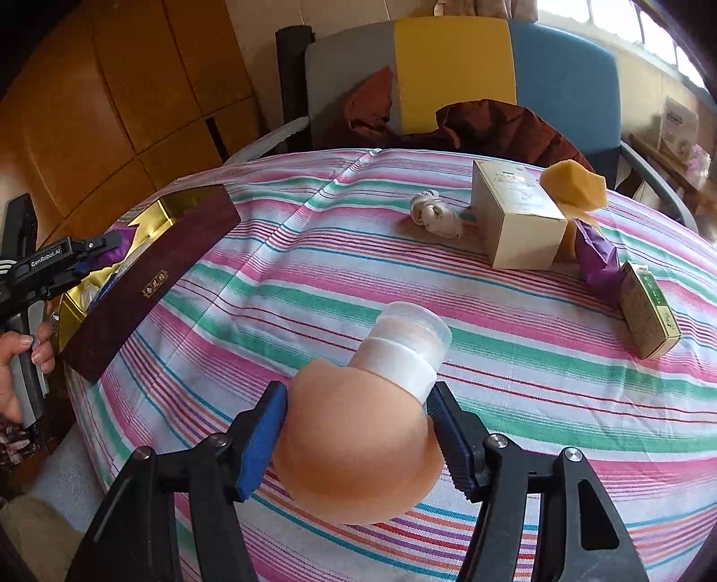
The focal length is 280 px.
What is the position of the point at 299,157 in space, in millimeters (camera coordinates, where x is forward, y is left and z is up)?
(419, 100, 272)

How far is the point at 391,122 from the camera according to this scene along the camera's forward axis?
0.76 metres

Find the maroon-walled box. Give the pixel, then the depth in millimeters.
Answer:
(148,287), 222 millimeters

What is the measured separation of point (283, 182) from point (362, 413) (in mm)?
348

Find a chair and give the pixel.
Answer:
(453, 67)

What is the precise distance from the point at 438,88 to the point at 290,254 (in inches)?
31.65

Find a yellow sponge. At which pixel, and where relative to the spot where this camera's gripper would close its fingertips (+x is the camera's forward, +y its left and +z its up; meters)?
(574, 186), offset (0.030, -0.183, 0.143)

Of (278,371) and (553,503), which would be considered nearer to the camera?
(553,503)

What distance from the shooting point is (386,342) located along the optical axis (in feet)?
0.35

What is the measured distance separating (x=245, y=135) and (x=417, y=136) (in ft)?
3.37

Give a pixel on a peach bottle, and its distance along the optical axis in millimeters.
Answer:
[359, 448], 84 millimeters

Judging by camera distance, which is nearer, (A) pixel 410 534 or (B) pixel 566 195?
(A) pixel 410 534

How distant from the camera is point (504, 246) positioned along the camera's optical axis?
0.17m

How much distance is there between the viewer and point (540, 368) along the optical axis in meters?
0.13

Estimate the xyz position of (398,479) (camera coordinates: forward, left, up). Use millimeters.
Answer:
(81, -14, -57)

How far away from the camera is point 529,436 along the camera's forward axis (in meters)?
0.11

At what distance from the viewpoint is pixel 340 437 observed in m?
0.09

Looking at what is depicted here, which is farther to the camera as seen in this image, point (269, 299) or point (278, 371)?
point (269, 299)

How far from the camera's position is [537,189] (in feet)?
0.54

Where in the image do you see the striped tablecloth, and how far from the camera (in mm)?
(314,278), 205 mm

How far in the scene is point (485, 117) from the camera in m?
0.39

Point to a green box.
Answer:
(650, 309)

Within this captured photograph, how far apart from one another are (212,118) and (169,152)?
0.29 meters
